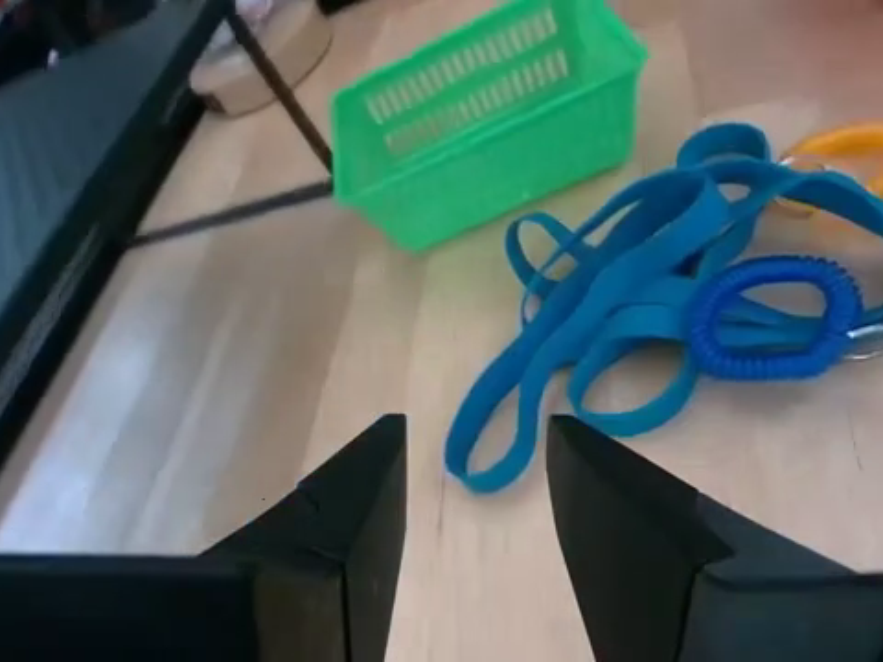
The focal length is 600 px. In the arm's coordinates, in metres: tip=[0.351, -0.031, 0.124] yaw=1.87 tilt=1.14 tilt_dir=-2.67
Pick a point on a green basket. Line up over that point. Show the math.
Green basket: at (422, 125)
Where the gripper would land: below the image
Gap right in the image ≈ -0.059 m
Gap up in the image ≈ 0.405 m
Image right, in the arm's axes = (cos(yaw), sin(yaw)) = (cos(1.87), sin(1.87)) = (-0.295, 0.956)
Image up, in the arm's axes = (-sin(yaw), cos(yaw)) = (-0.956, -0.295)
Move = gap right · image right + gap up · image up = -0.059 · (-0.295, 0.956) + 0.405 · (-0.956, -0.295) = (-0.370, -0.176) m
Goal = tip + move = (0.351, -0.031) + (-0.370, -0.176) = (-0.019, -0.207) m
Distance to move = √((-0.370)² + (-0.176)²) = 0.410 m
Already lined up (within 0.02 m)? 0.410 ≥ 0.02, so no
